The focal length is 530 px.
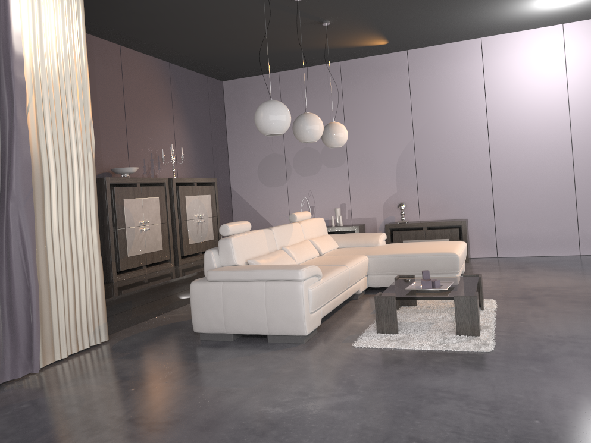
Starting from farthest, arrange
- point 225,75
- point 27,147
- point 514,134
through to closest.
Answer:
point 225,75, point 514,134, point 27,147

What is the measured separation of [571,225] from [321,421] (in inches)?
222

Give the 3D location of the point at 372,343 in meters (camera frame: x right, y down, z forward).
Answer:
(0.52, 0.82, 3.57)

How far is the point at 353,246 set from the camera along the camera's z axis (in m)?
6.05

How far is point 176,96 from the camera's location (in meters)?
7.28

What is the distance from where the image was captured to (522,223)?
703cm

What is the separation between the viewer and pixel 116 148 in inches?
240

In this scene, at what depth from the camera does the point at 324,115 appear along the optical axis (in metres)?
7.93

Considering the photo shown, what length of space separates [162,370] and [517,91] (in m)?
5.84

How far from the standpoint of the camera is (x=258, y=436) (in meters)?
2.36

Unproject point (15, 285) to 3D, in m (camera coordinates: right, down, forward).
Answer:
(-1.75, 0.40, 3.32)

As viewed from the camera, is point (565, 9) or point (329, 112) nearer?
point (565, 9)

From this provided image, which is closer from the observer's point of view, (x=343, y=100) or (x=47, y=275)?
(x=47, y=275)

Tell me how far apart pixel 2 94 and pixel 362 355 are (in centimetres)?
283

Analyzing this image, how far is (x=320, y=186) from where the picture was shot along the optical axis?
804 centimetres

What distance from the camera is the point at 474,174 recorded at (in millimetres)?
7210

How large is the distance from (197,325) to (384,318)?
1.39 meters

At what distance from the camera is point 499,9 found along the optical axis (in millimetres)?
5930

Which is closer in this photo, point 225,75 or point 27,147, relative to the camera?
point 27,147

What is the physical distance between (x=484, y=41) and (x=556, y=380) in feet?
18.1

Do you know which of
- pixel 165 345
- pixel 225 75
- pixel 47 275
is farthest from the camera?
pixel 225 75

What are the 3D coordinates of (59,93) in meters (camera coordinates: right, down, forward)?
(-1.73, -0.94, 3.84)

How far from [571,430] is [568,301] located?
247 centimetres
